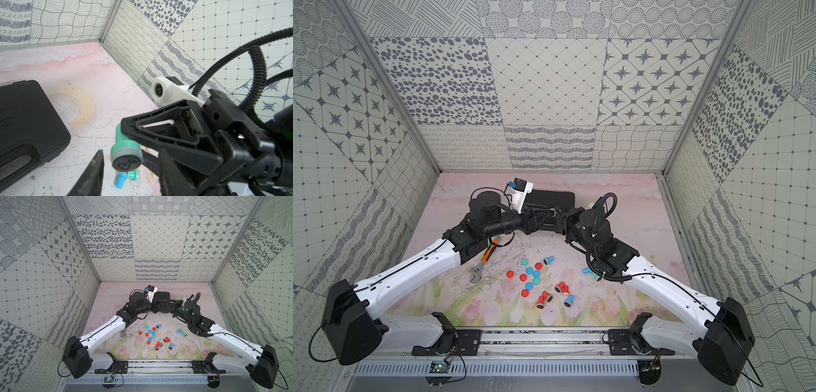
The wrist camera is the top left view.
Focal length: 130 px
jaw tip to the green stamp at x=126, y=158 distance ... 0.007 metres
